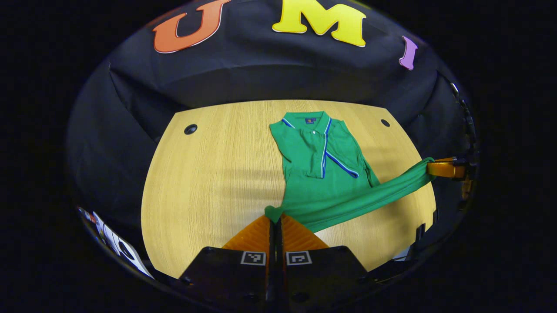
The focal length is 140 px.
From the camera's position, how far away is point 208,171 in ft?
1.091

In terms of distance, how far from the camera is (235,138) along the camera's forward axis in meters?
0.399

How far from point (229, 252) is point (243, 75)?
50.1 centimetres

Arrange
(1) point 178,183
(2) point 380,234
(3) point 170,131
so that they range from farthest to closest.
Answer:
(3) point 170,131, (1) point 178,183, (2) point 380,234

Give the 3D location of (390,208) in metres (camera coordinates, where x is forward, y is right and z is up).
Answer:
(0.266, 0.316, -0.157)

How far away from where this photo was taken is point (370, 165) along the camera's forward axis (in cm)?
34.2

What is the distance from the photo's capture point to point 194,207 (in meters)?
0.275

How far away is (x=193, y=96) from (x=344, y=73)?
57.5cm

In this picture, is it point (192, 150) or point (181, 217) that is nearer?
point (181, 217)

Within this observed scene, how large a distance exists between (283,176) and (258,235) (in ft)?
0.755

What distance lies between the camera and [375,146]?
15.20 inches

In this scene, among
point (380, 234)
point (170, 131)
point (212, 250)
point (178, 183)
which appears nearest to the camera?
point (212, 250)

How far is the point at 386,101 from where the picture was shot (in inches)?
19.22

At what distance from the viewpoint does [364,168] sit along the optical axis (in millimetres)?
331

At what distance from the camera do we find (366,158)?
1.170 feet

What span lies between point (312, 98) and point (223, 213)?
54.8cm

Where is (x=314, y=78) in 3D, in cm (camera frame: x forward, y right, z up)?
(41.1, 13.8, 32.9)

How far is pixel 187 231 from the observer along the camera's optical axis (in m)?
0.237

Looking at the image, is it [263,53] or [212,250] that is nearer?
[212,250]

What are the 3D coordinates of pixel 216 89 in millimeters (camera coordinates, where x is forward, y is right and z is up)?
(406, -214, 282)

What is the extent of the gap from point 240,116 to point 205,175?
25.8 centimetres

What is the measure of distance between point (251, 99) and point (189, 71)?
0.270 m

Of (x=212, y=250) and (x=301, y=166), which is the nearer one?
(x=212, y=250)
